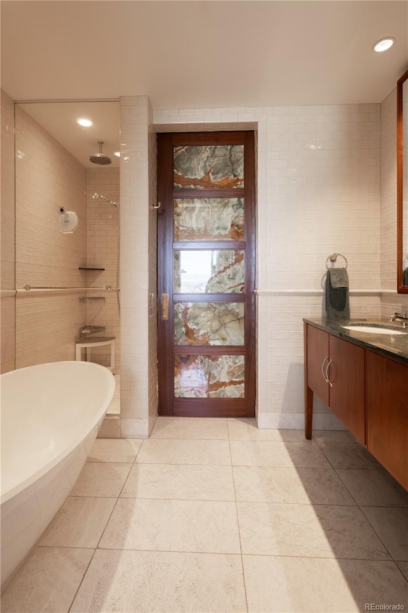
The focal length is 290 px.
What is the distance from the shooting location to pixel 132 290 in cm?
232

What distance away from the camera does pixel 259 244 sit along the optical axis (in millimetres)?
2451

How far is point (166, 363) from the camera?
2680mm

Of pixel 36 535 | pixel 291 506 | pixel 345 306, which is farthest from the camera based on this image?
pixel 345 306

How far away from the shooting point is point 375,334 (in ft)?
5.03

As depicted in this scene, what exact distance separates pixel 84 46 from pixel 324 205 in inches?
78.6

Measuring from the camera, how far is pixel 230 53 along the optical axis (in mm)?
1836

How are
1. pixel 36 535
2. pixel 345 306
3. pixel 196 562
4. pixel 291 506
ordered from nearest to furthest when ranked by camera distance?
pixel 36 535, pixel 196 562, pixel 291 506, pixel 345 306

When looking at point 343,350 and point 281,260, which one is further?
point 281,260

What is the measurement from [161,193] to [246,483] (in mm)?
2355

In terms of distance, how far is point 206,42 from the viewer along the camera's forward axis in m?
1.75

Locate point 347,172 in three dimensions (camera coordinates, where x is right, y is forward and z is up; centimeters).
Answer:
(118, 239, 110)

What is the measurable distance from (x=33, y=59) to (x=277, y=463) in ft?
10.2

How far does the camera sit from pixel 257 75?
2027mm

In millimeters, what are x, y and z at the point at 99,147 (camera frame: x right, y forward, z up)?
(-887, 2471, 1354)

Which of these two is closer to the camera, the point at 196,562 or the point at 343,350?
the point at 196,562

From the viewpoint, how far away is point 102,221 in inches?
97.7

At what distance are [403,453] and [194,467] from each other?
1.26 m

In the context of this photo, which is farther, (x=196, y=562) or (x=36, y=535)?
(x=196, y=562)

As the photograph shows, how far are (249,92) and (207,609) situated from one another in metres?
2.98

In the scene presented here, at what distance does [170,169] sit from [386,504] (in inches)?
112

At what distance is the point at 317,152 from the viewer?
240 cm

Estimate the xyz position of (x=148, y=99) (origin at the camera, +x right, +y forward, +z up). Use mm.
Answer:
(-436, 2293, 1634)
